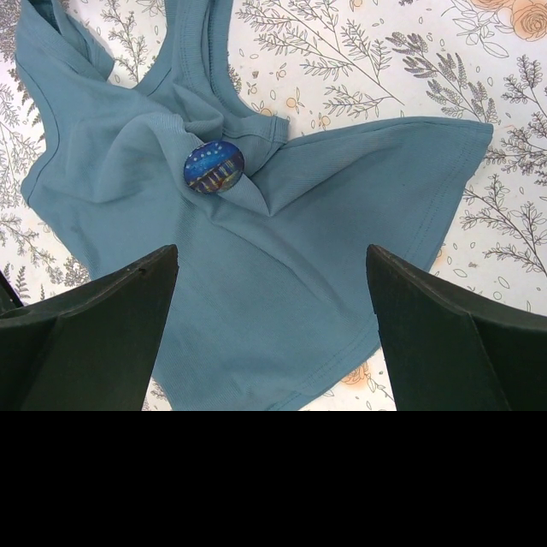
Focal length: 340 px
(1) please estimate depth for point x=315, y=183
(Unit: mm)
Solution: 276
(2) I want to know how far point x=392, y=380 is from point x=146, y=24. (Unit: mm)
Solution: 347
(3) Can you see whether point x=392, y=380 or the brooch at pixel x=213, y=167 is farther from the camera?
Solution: brooch at pixel x=213, y=167
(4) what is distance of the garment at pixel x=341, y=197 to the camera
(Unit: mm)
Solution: 282
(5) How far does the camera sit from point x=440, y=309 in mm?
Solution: 82
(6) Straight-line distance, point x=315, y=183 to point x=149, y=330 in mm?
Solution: 189
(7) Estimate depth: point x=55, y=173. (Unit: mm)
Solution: 319
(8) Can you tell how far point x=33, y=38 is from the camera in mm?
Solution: 304
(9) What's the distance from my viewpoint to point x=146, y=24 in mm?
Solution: 314
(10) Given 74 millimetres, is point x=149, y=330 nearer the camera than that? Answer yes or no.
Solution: no
